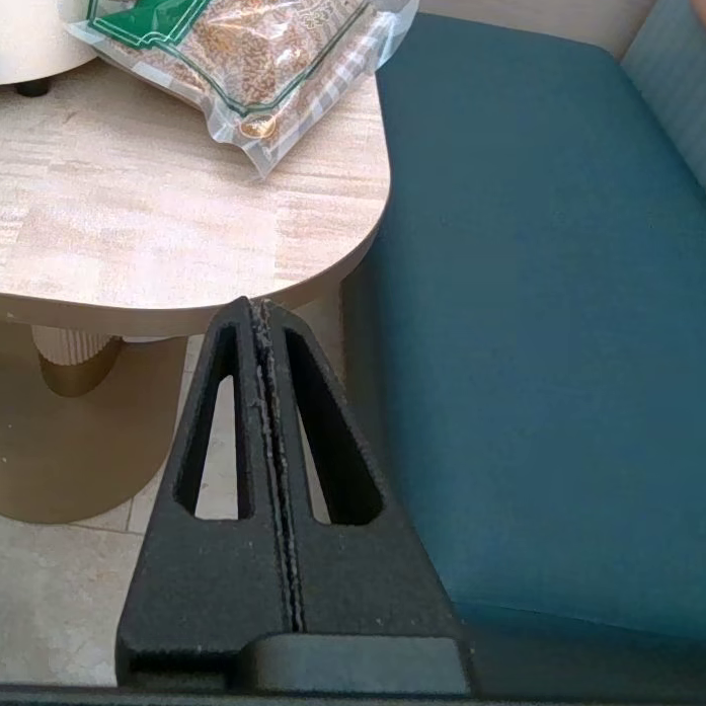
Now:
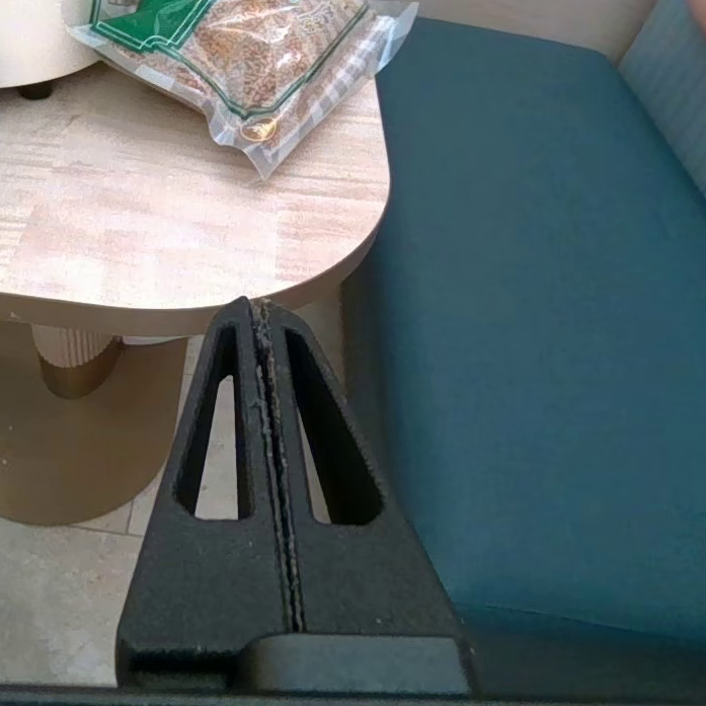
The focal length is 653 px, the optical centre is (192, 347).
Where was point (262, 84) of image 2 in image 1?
[261, 81]
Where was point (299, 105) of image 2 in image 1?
[298, 102]
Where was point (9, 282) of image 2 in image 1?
[5, 281]
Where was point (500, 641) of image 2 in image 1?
[501, 641]
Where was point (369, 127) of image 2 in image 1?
[369, 124]
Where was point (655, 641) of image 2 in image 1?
[657, 641]
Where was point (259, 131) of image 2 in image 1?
[258, 128]
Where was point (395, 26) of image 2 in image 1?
[396, 22]
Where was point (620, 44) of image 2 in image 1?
[622, 39]
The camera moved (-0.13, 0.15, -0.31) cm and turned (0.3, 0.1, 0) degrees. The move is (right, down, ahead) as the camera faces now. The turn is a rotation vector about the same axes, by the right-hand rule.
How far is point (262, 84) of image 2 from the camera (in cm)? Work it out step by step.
In image 1: (261, 81)
Lens distortion: small
Corrected for the turn = (261, 81) rotated by (-0.3, -0.1, 0) degrees = (260, 85)
Shift in x = 260 - 262 = -2 px, too small to triangulate
Depth by eye ≈ 37.6 cm
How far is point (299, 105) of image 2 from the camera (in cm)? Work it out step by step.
In image 1: (298, 102)
Lens distortion: small
Corrected for the turn = (298, 102) rotated by (-0.3, -0.1, 0) degrees = (297, 106)
Shift in x = 297 - 299 = -2 px, too small to triangulate
Depth by eye ≈ 38.2 cm
